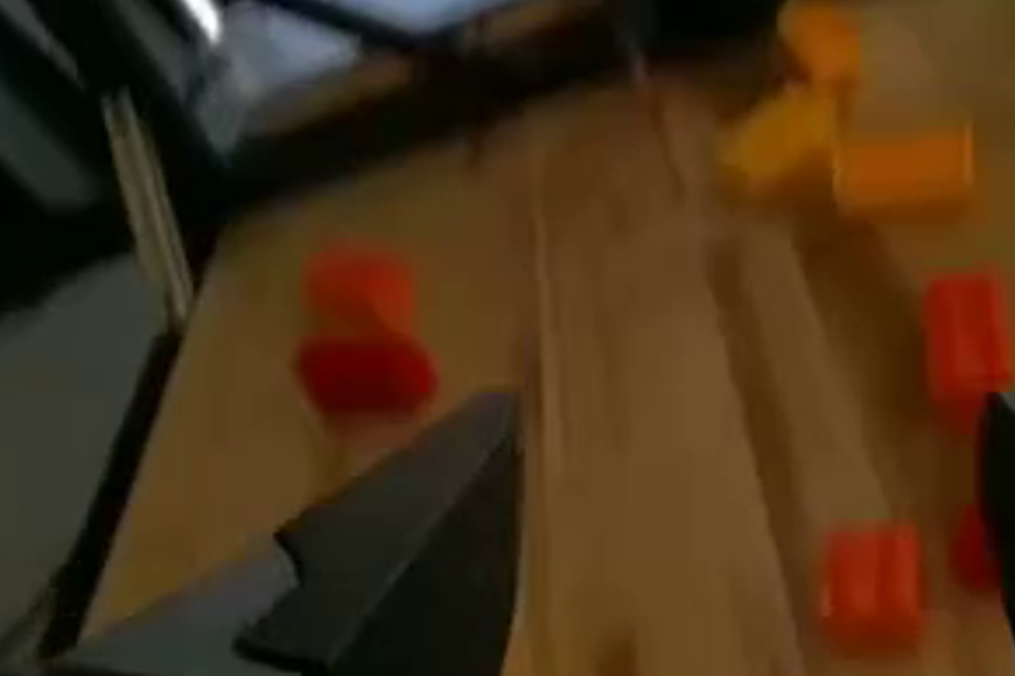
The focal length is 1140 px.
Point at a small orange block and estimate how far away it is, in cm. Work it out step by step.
Pixel: (873, 558)
Edge pixels: (871, 530), (871, 649)
Apparent size = 649 - 530 = 119 px
Physical size ~ 3.8 cm
Depth = focal length * physical size / apparent size = 1140 * 3.8 / 119 = 36.4 cm
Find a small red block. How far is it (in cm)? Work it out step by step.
Pixel: (369, 376)
Edge pixels: (299, 374), (432, 374)
Apparent size = 432 - 299 = 133 px
Physical size ~ 6.7 cm
Depth = focal length * physical size / apparent size = 1140 * 6.7 / 133 = 57.4 cm
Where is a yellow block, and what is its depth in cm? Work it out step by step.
Pixel: (782, 138)
Edge pixels: (730, 178), (835, 108)
Apparent size = sqrt((835 - 730)**2 + (178 - 108)**2) = 126 px
Physical size ~ 6.8 cm
Depth = focal length * physical size / apparent size = 1140 * 6.8 / 126 = 61.5 cm
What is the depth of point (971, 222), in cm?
51.7
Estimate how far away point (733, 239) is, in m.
0.568
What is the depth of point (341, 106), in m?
0.785
